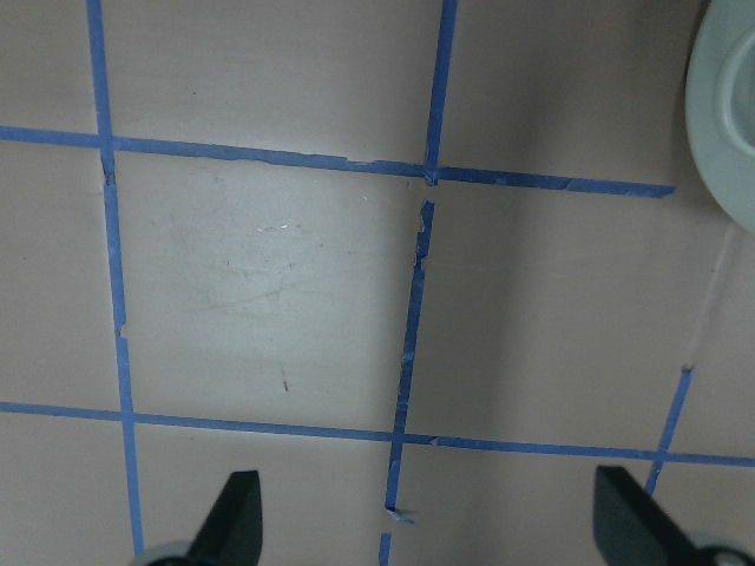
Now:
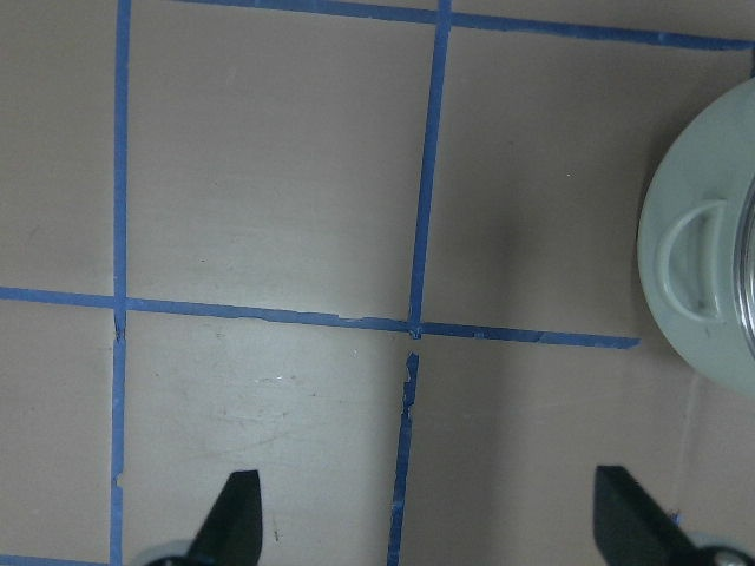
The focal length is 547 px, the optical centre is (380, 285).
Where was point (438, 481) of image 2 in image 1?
[449, 334]
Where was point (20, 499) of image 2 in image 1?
[25, 349]
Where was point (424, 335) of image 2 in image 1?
[440, 181]
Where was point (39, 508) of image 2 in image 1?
[45, 359]
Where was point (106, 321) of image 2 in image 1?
[93, 163]
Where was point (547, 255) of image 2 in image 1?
[583, 89]
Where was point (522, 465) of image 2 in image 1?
[536, 319]
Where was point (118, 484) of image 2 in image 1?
[122, 335]
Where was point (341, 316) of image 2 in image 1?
[350, 159]
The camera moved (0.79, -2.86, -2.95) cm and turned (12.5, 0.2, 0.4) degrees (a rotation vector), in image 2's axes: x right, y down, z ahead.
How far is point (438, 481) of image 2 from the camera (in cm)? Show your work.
Match in image 1: (449, 334)
Lens distortion: small
Without the rotation = (449, 334) rotated by (-12.5, -0.2, -0.4) degrees = (451, 458)
Parallax in y = 458 - 481 = -23 px
Pixels from centre = 458 - 285 = 173 px
Depth = (focal length * move down - pixels from centre * move ahead) / parallax = (547 * (-2.86) - 173 * (-2.95)) / (-23) = (-1564.42 - (-510.35)) / (-23) = -1054.07 / (-23) = 45.8 cm
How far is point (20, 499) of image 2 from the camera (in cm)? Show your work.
Match in image 1: (25, 349)
Lens distortion: small
Without the rotation = (25, 349) rotated by (-12.5, -0.2, -0.4) degrees = (5, 478)
Parallax in y = 478 - 499 = -21 px
Pixels from centre = 478 - 285 = 193 px
Depth = (focal length * move down - pixels from centre * move ahead) / parallax = (547 * (-2.86) - 193 * (-2.95)) / (-21) = (-1564.42 - (-569.35)) / (-21) = -995.07 / (-21) = 47.4 cm
